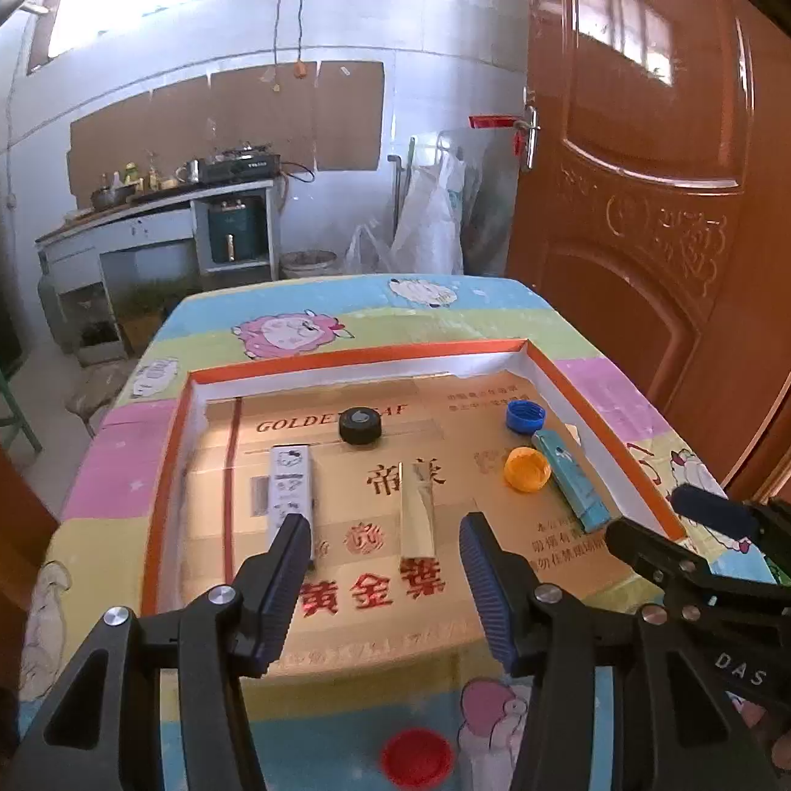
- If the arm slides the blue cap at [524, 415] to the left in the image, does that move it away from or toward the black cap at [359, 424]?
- toward
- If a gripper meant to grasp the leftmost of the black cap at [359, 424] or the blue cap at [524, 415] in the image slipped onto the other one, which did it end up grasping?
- the blue cap
